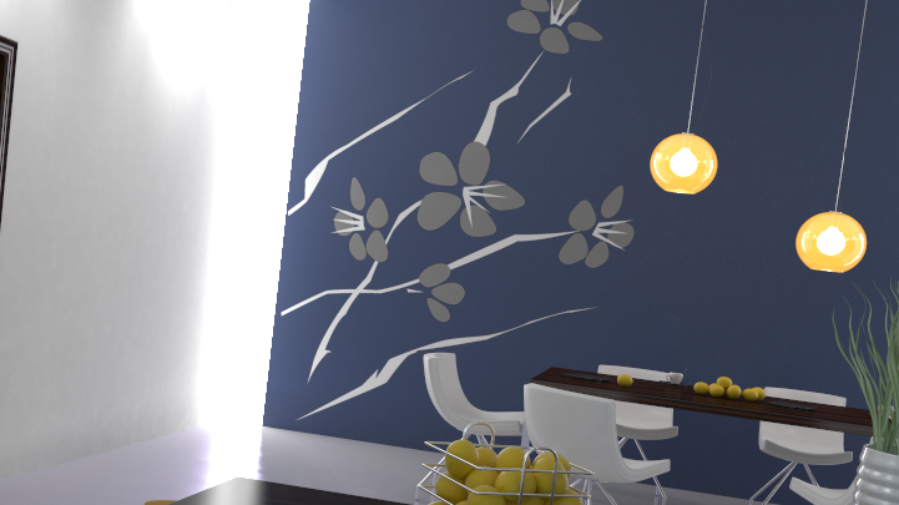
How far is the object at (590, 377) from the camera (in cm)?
606.8
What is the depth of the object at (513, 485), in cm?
157.2
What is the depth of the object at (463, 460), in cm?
163.0
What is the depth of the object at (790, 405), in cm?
586.2
